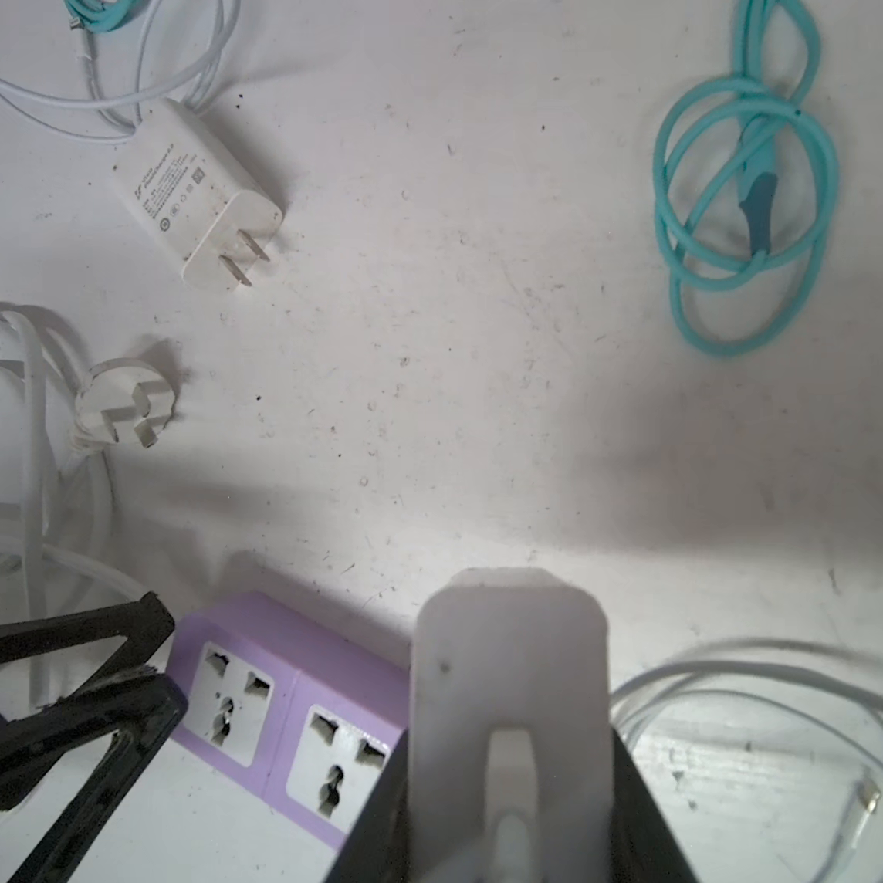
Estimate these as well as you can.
Prompt: Poking the purple power strip @ (324, 673) so it drifts toward the white plug @ (191, 194): right or left side, as the camera sees it? Format: JSON
Response: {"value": "right"}

Prompt: From the camera's view, to catch the purple power strip @ (324, 673) before it topples sideways into the white plug @ (191, 194), put the support on its left or right side? Format: JSON
Response: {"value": "left"}

